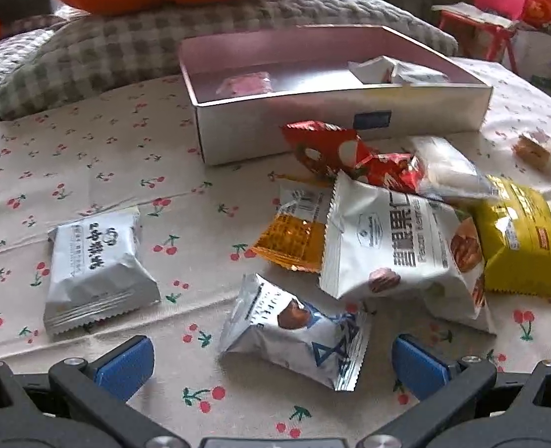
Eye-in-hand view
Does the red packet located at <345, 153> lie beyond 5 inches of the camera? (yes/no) Yes
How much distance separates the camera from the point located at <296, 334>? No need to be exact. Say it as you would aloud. Six inches
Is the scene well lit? Yes, the scene is bright enough to see the objects clearly.
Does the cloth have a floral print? Yes, it has a small floral print.
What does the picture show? Several small wrapped packets lie on a flowered cloth in front of an open box, with gripper fingers at the bottom edge.
